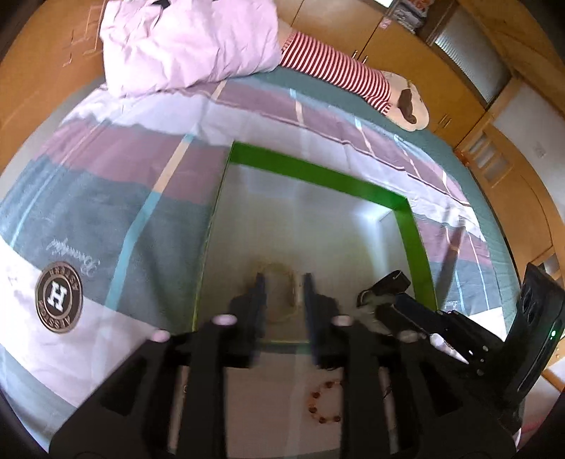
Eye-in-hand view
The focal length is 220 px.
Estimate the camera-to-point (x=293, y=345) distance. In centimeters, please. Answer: 20.5
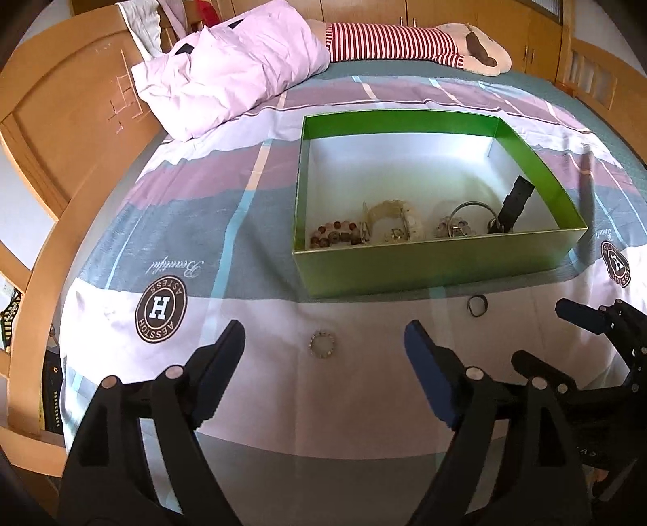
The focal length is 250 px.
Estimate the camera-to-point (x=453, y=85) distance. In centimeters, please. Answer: 47.4
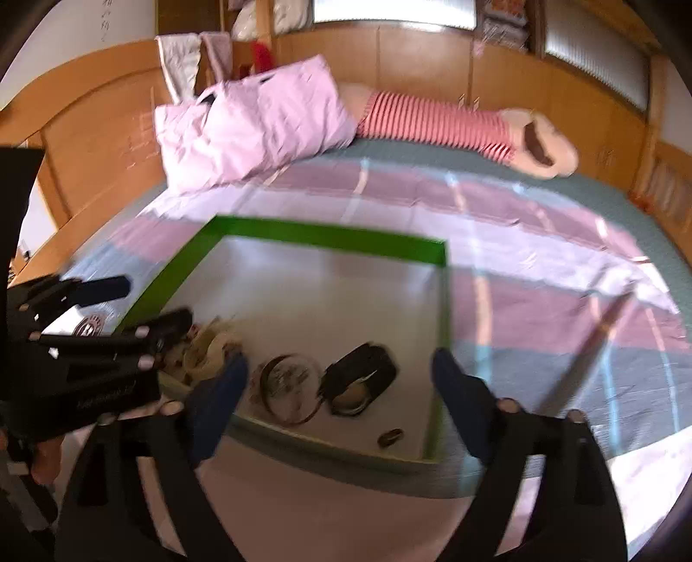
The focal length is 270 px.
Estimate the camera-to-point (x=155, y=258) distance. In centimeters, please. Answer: 36.3
